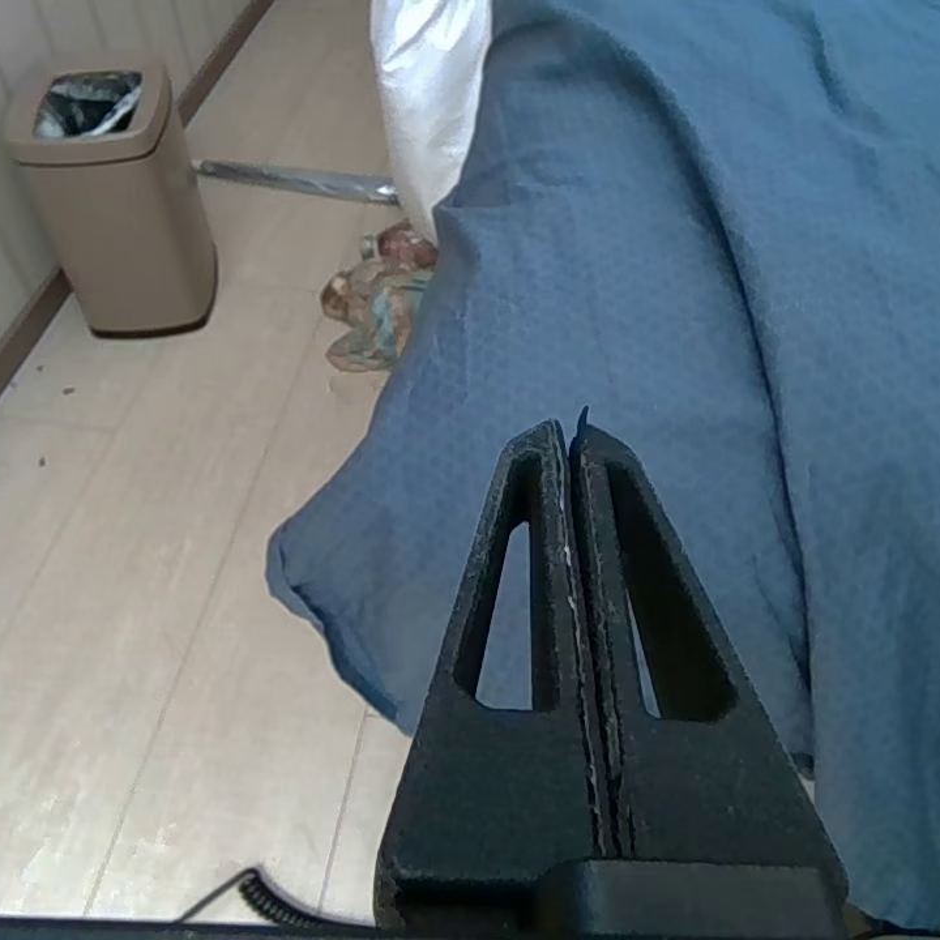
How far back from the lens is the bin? 103.9 centimeters
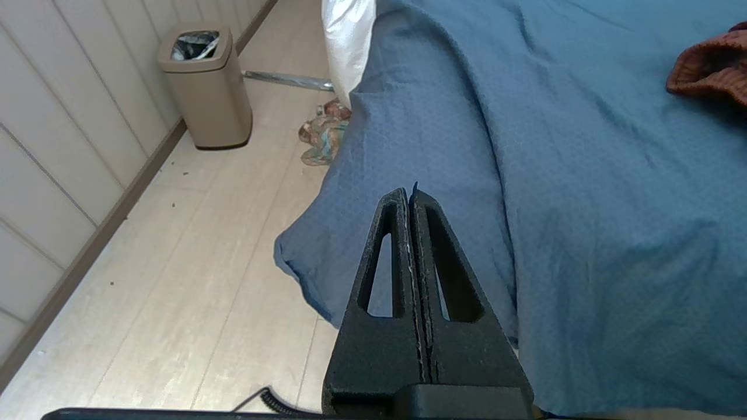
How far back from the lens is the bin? 103.9 centimeters
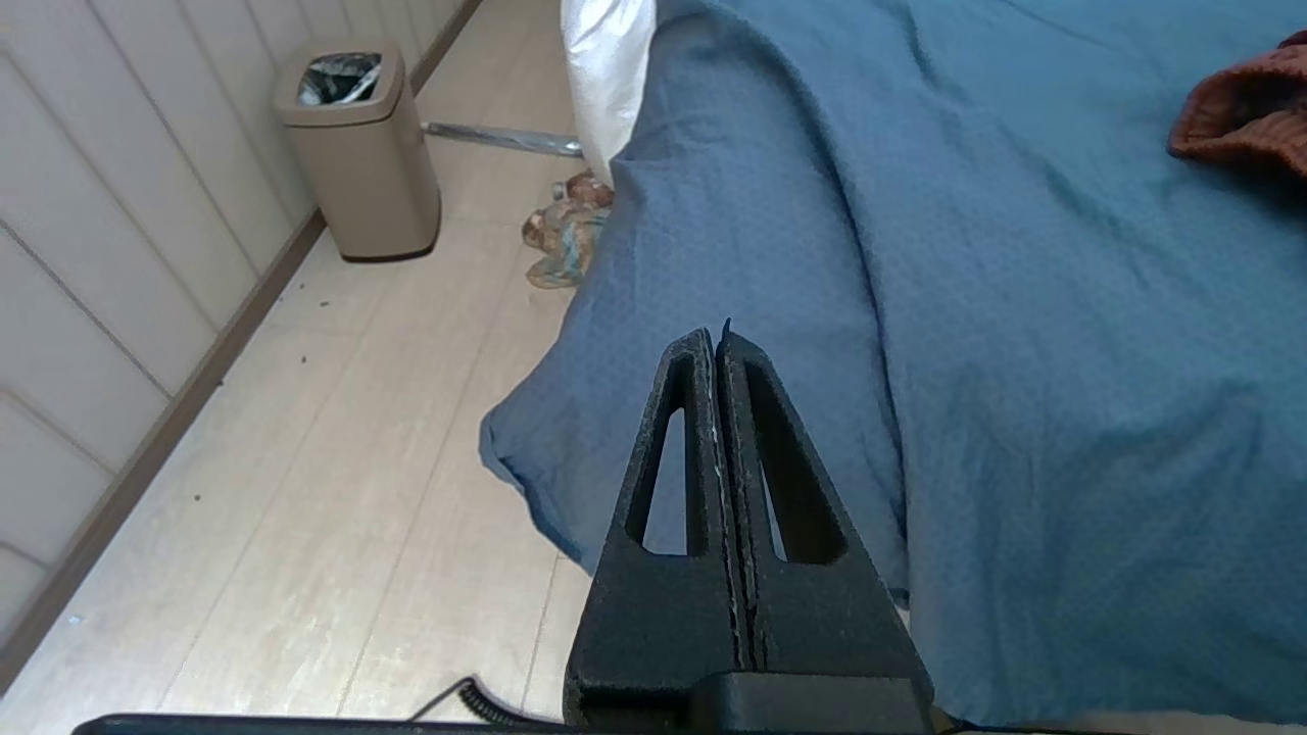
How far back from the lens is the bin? 103.6 centimeters
